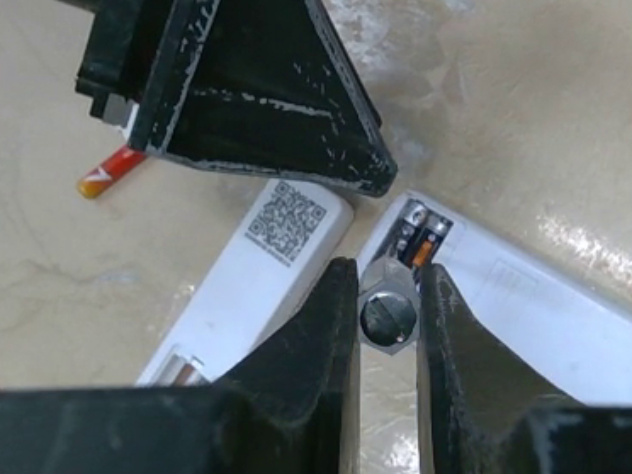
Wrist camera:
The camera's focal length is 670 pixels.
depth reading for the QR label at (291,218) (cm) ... 27.7
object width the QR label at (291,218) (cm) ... 2.5
